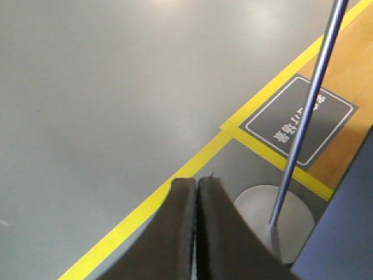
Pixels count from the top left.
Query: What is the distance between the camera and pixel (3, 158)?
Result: The camera's distance to pixel (3, 158) comes out to 1.48 m.
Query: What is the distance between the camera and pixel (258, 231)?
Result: The camera's distance to pixel (258, 231) comes out to 1.29 m.
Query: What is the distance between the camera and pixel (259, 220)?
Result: The camera's distance to pixel (259, 220) comes out to 1.32 m.
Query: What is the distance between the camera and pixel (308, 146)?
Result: The camera's distance to pixel (308, 146) comes out to 1.57 m.
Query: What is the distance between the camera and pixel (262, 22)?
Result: The camera's distance to pixel (262, 22) comes out to 2.05 m.
